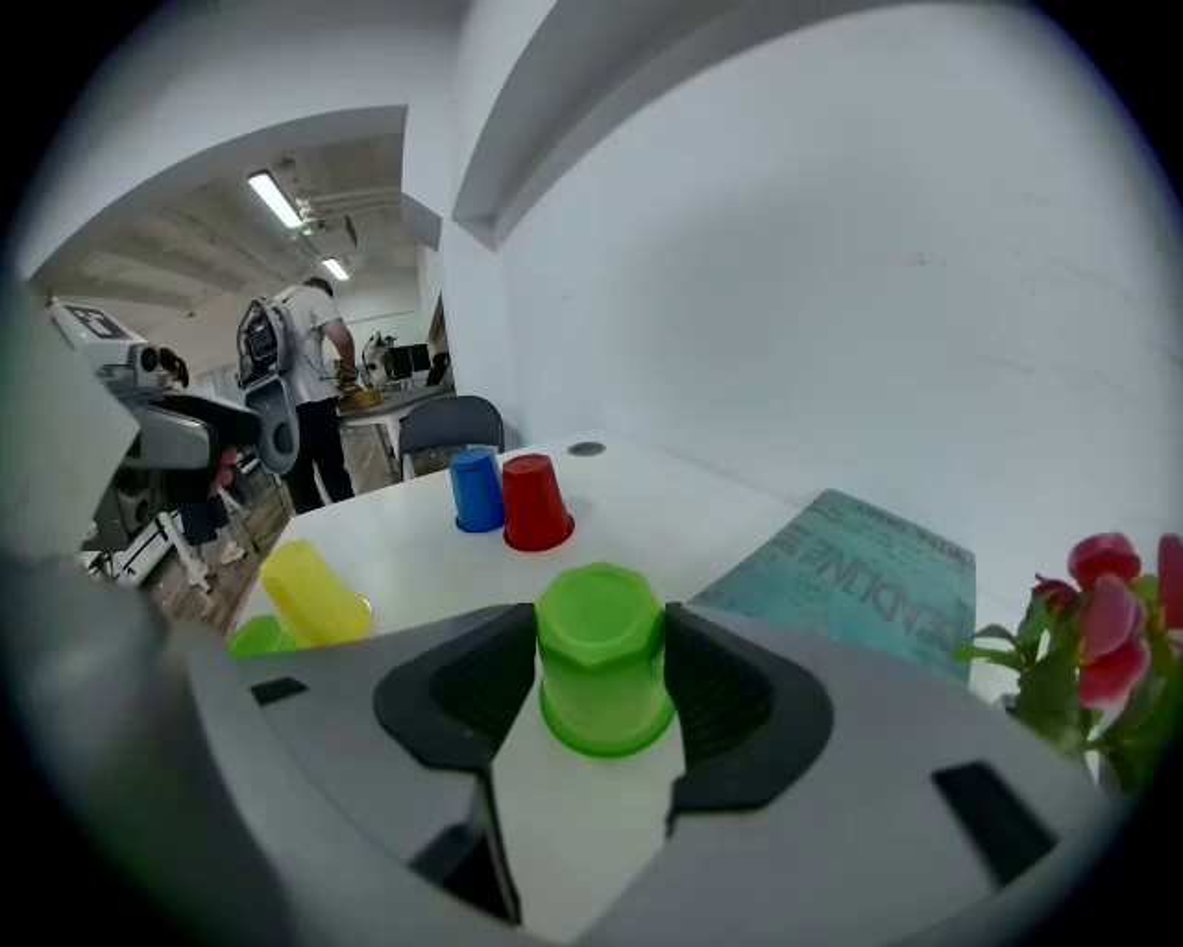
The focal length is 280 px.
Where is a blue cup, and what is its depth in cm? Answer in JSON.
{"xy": [474, 468], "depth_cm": 26.7}
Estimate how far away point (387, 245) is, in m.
2.97
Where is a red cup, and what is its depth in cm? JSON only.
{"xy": [540, 520], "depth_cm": 25.1}
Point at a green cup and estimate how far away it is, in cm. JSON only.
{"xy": [601, 620], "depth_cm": 9.1}
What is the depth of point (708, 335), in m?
0.33
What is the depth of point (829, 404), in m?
0.23
